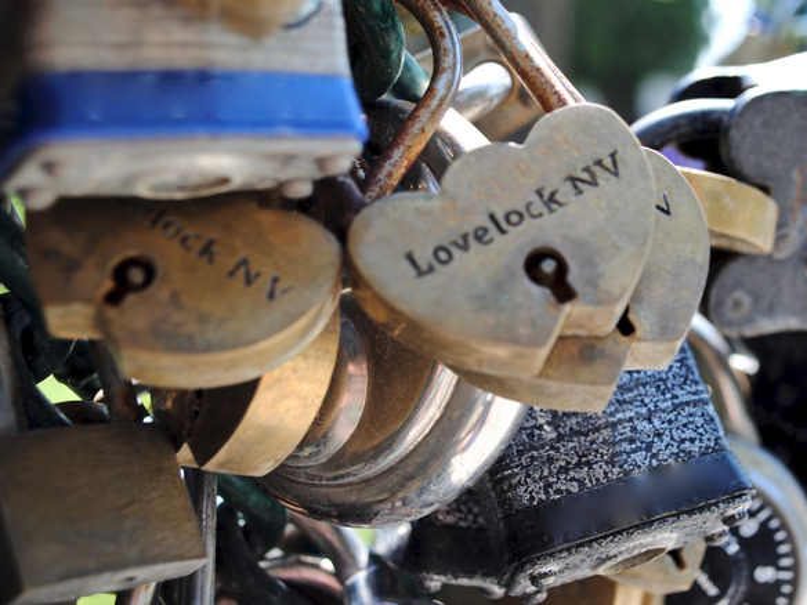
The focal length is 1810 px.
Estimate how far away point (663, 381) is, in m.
0.270
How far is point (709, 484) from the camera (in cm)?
25.9
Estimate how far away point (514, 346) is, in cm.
21.3
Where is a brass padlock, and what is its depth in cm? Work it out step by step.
Pixel: (184, 285)
Endpoints: (32, 268), (336, 299)
Apparent size = √((336 - 32)² + (299 - 268)²) = 306 px
Real size ≈ 3.5 cm
Depth = focal length · real size / apparent size = 1810 · 3.5 / 306 = 20.7 cm
